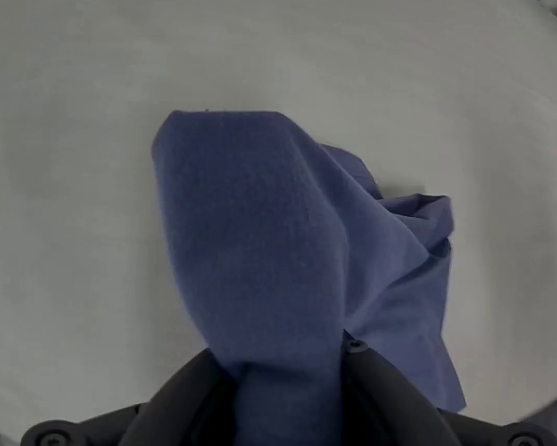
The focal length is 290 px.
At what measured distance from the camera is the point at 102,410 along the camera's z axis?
0.16 meters

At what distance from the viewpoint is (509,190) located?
0.27 metres

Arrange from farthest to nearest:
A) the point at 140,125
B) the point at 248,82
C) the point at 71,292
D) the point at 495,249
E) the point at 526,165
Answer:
the point at 526,165
the point at 495,249
the point at 248,82
the point at 140,125
the point at 71,292

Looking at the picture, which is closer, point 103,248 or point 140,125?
point 103,248

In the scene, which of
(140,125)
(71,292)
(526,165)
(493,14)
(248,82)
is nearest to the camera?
(71,292)

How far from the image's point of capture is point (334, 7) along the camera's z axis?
0.27 m

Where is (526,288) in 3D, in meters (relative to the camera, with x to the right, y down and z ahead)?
(0.279, 0.081, 0.251)

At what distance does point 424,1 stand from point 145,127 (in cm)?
43.2

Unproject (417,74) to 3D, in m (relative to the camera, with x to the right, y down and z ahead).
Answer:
(0.154, -0.163, 0.273)

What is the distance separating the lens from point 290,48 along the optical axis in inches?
9.56

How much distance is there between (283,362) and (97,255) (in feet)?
0.52

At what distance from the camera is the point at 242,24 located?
23.9 centimetres

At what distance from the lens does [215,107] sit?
21.7 cm

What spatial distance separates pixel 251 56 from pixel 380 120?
5.15 inches

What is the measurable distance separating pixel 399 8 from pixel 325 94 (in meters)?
0.22

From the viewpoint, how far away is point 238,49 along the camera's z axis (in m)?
0.23

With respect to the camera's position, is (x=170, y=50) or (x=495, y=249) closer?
(x=170, y=50)

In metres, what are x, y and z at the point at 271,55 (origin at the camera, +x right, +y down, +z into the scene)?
(-0.008, -0.150, 0.237)

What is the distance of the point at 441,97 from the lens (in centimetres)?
27.4

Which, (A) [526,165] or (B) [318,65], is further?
(A) [526,165]

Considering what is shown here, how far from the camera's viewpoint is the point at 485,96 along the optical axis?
11.65 inches

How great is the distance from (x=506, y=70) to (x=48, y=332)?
0.64 metres

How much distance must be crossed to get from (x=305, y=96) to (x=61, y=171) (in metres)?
0.21
